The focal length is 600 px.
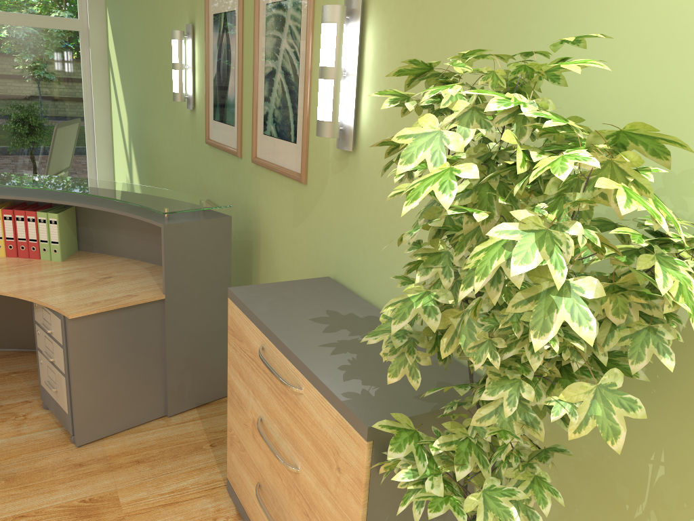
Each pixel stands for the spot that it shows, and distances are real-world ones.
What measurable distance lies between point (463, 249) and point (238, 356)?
1466 millimetres

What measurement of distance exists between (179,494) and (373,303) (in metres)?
1.25

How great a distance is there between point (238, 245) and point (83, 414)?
134 cm

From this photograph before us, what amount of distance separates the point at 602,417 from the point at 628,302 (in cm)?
21

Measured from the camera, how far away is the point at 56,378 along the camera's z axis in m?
3.00

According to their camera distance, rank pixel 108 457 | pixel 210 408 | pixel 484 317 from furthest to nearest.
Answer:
pixel 210 408 > pixel 108 457 > pixel 484 317

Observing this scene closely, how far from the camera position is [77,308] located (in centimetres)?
282

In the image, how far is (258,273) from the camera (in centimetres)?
350

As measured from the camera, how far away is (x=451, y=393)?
67.3 inches

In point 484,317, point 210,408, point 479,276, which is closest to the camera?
point 479,276

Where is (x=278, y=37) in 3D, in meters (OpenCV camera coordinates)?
(-0.34, -1.10, 2.96)

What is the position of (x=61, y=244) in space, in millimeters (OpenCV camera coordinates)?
(-1635, -91, 3439)

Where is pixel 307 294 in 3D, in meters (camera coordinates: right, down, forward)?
(-0.16, 0.14, 2.42)

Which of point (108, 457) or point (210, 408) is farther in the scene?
point (210, 408)

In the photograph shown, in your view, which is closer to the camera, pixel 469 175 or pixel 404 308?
pixel 469 175

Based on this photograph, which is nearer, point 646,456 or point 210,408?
point 646,456

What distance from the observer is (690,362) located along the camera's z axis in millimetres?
1260

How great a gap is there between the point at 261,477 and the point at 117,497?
0.80m

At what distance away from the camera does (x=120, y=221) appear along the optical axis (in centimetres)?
355

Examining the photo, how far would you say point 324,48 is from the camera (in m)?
2.26

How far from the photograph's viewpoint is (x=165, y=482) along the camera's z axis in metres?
2.75

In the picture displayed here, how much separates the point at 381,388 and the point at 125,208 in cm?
209

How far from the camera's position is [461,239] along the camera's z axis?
118cm
